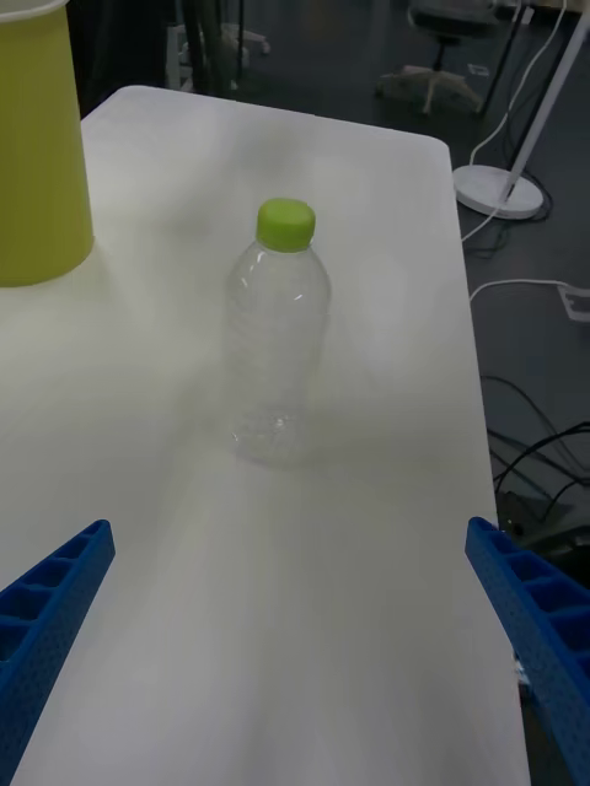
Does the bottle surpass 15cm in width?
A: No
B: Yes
A
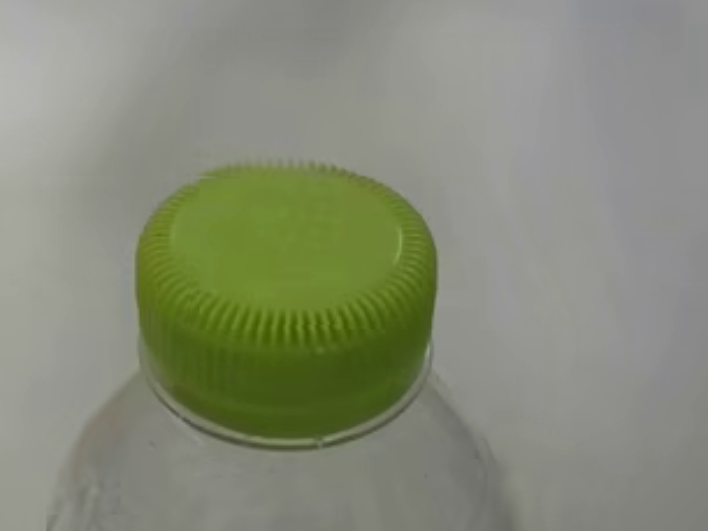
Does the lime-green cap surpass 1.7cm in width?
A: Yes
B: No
A
